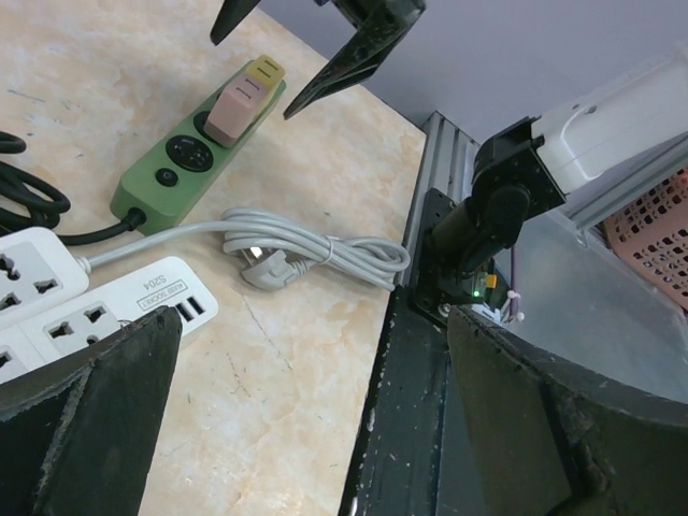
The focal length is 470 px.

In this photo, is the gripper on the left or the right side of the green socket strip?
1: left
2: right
2
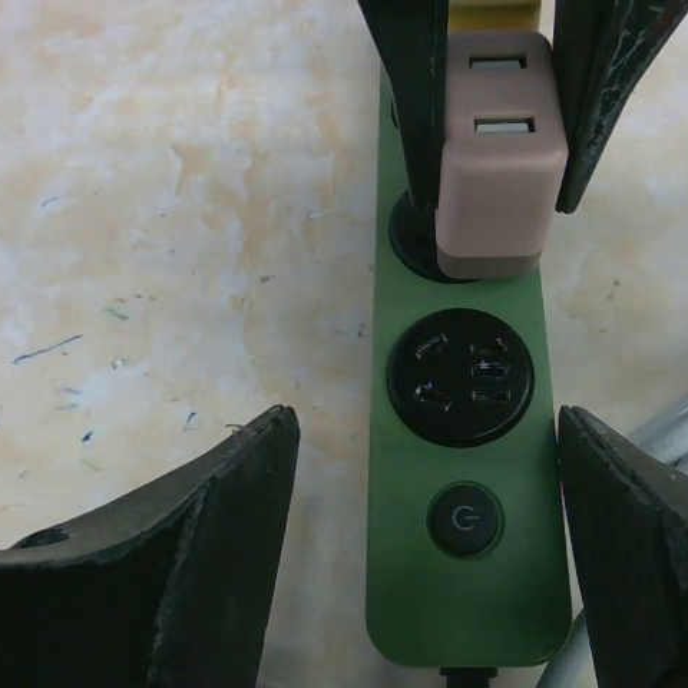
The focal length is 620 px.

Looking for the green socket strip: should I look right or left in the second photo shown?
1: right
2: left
1
